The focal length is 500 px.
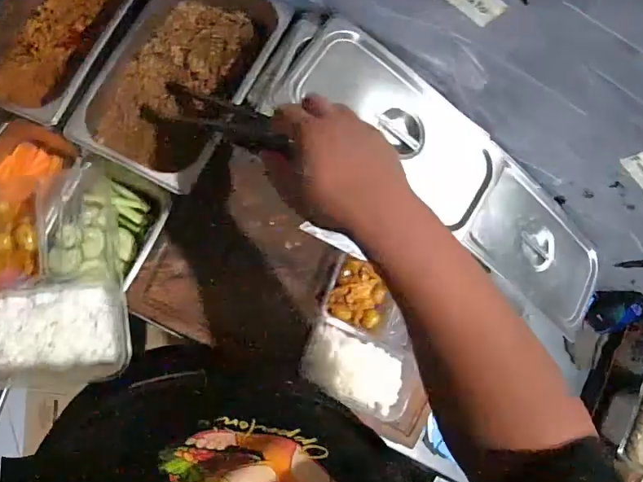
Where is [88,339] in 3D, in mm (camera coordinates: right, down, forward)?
(-227, 94, 445)

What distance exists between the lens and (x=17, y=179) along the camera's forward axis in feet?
2.144

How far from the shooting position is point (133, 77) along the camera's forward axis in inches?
24.19

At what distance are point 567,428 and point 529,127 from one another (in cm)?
44.8

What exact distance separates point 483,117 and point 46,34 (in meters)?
0.632

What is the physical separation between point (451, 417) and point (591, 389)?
0.714m

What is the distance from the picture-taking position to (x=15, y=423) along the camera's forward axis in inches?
44.19

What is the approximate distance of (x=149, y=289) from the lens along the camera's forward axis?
62.7 cm

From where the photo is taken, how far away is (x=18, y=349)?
1.375ft

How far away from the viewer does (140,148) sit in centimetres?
62.2

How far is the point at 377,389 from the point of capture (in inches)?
27.36

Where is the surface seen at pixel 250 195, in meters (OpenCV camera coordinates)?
(-0.100, -0.066, 0.712)

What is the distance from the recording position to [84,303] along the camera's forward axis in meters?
0.452

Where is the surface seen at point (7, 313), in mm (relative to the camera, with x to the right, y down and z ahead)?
(-309, 65, 424)

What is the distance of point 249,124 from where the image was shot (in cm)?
61.0
